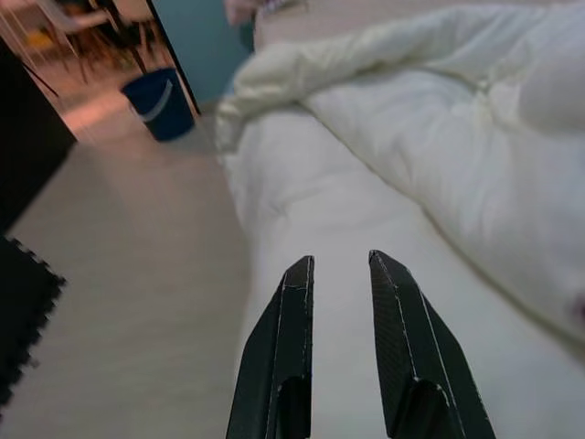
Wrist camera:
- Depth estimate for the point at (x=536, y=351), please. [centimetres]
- roughly 20.5 cm
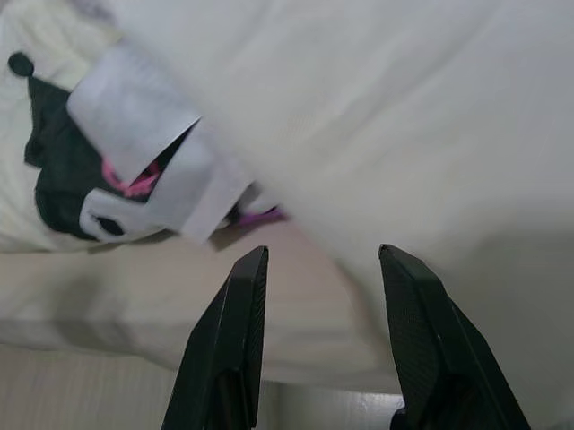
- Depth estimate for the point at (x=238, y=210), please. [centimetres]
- roughly 25.5 cm
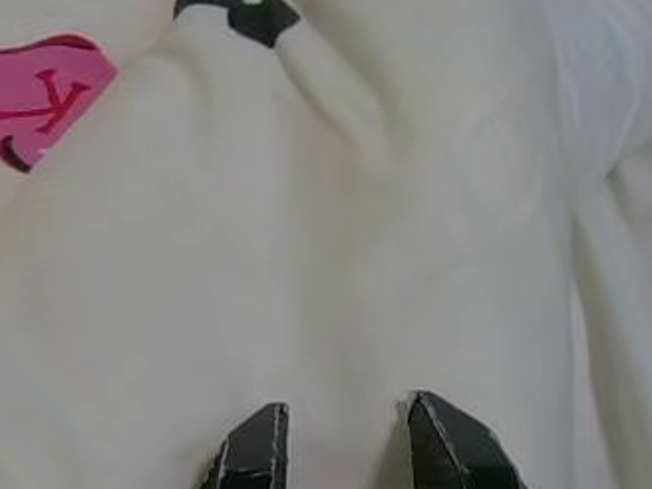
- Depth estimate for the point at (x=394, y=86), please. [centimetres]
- roughly 16.1 cm
